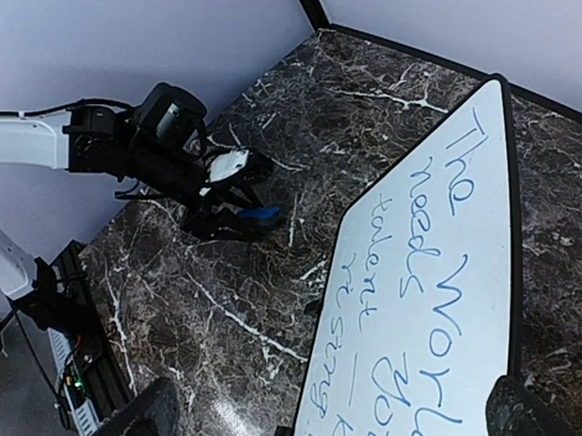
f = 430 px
### The whiteboard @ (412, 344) within 30 cm of the fingers' ends?
Yep

